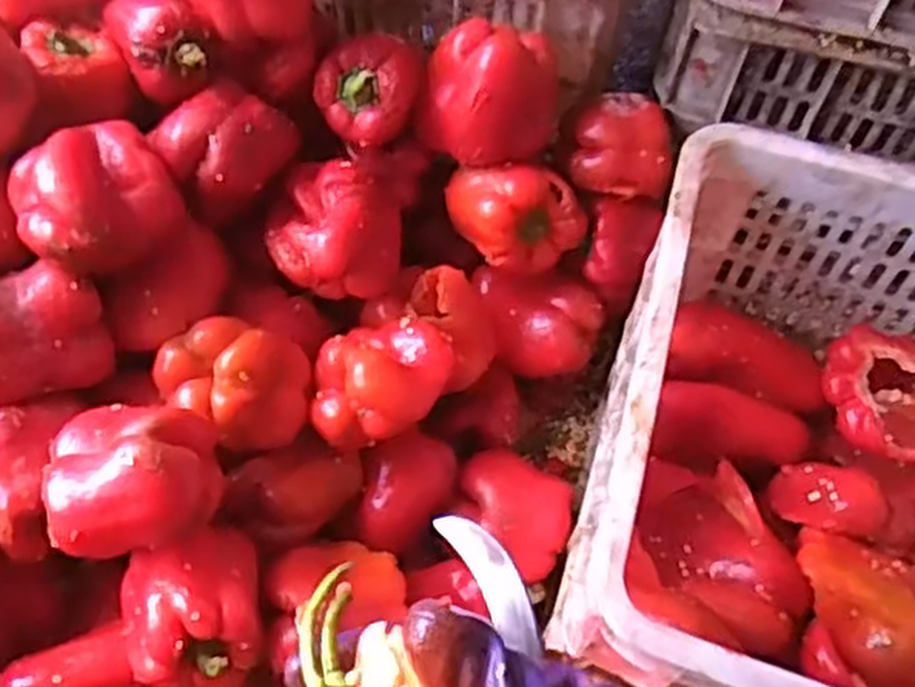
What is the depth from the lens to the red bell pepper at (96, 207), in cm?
61.5
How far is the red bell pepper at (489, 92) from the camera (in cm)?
71.2
